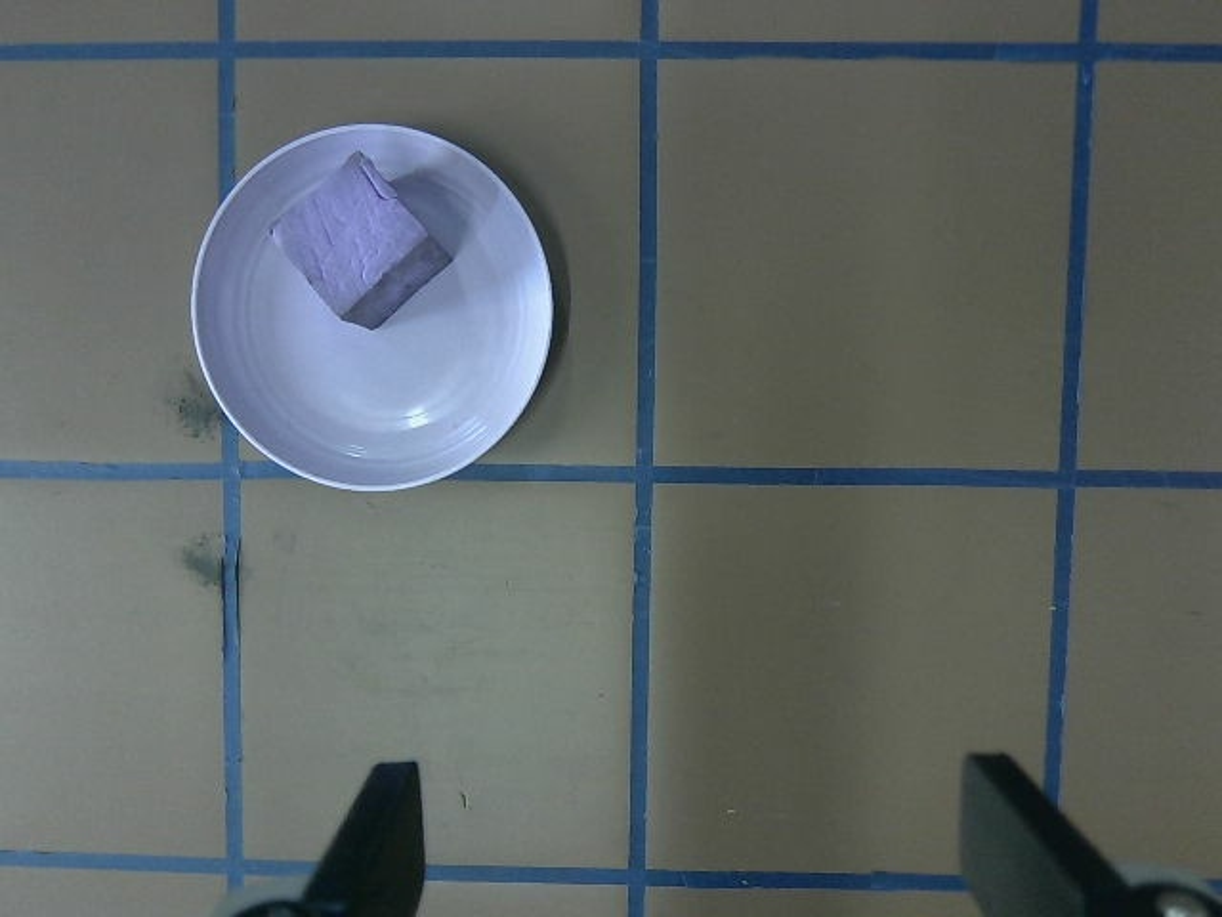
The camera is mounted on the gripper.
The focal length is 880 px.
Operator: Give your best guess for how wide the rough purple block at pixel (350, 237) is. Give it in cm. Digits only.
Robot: 6.2
